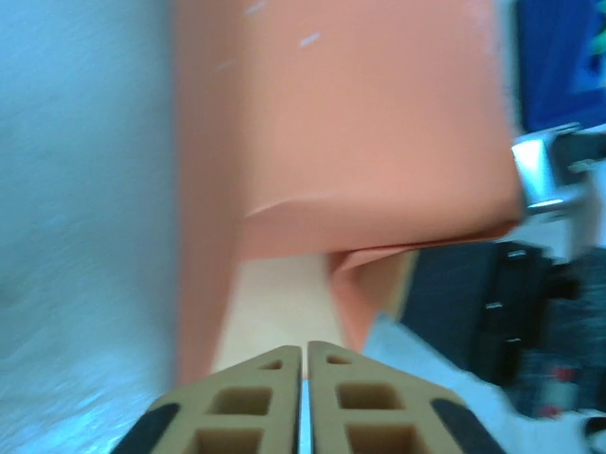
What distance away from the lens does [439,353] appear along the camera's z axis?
164 mm

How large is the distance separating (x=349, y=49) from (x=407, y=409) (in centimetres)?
10.6

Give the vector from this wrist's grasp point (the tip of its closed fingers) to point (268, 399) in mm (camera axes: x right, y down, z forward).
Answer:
(-7, -2, -25)

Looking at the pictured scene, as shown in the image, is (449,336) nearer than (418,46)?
No

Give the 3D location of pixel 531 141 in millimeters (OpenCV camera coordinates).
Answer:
(110, -39, 172)

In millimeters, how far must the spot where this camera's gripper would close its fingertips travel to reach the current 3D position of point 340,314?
106

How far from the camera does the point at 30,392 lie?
120mm

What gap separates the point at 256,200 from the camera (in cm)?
10.3

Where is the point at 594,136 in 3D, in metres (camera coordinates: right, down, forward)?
(0.132, -0.039, 0.163)

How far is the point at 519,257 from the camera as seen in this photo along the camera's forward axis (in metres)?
0.156

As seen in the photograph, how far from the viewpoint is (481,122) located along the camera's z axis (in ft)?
0.514

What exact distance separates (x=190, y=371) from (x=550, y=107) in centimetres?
37.7

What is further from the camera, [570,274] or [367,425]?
[570,274]

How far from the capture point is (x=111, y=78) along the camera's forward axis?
5.75 inches

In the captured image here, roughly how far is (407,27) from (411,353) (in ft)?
0.591

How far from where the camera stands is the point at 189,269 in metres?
0.155

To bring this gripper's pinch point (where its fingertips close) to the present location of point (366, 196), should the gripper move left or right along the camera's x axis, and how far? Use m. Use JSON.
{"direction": "right", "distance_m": 0.021}

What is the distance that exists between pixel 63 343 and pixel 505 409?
0.302m

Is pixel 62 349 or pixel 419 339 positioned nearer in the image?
pixel 62 349

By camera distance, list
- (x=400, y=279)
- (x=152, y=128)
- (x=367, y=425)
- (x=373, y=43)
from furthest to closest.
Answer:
1. (x=400, y=279)
2. (x=152, y=128)
3. (x=373, y=43)
4. (x=367, y=425)

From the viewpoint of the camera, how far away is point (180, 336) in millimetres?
149

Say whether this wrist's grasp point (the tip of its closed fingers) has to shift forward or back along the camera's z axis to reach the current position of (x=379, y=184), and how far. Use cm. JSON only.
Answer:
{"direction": "forward", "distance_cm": 2.7}

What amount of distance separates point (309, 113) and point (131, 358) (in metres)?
0.110

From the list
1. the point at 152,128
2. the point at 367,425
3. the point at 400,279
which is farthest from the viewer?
the point at 400,279

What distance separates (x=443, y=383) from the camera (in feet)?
0.794

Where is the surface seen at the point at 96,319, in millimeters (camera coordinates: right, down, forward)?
(-74, 34, 133)

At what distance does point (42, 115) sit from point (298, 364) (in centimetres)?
12.6
